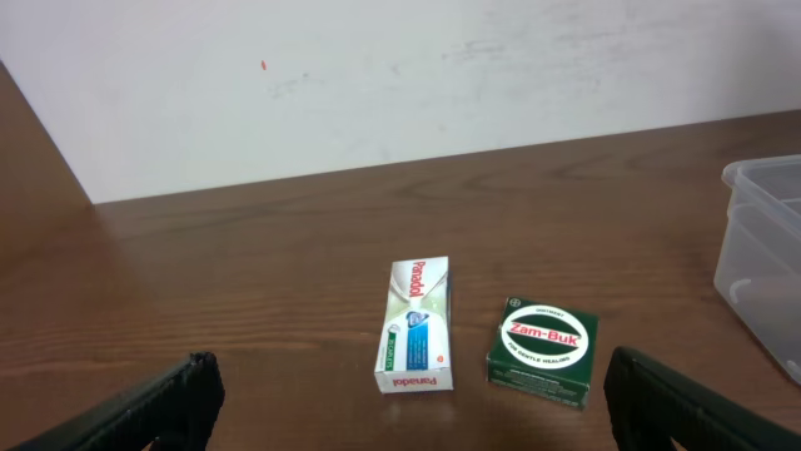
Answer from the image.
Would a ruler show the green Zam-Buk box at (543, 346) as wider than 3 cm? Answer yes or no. Yes.
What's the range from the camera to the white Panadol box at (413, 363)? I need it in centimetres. 26.8 cm.
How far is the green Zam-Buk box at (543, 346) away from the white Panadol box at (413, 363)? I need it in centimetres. 8.6 cm.
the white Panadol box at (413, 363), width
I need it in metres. 0.047 m.
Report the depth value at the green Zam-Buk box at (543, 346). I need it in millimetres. 264 mm.
